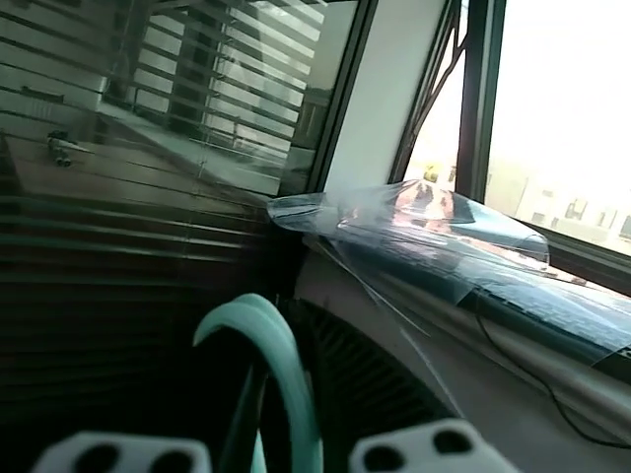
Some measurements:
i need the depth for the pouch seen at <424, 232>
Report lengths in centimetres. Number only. 60.3
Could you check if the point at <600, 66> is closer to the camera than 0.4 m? no
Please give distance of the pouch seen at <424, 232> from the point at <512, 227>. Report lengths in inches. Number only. 6.0
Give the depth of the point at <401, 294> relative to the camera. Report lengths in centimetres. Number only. 52.7
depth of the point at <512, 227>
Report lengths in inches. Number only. 26.0
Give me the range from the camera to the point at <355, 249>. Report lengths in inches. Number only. 21.8
